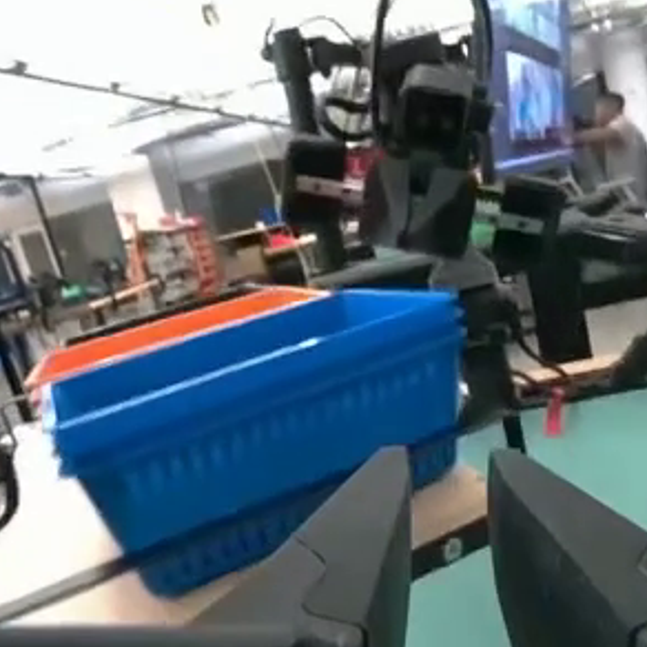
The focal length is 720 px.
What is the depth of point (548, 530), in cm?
7.6
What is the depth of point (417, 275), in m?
0.705
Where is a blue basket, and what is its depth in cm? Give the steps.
Location: (209, 426)
Edge pixels: (79, 477), (457, 351)
Apparent size = sqrt((457 - 79)**2 + (477 - 351)**2) = 398 px
Real size ~ 12.9 cm
Distance from the camera = focal length * real size / apparent size = 720 * 12.9 / 398 = 23.3 cm
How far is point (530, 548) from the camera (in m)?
0.082
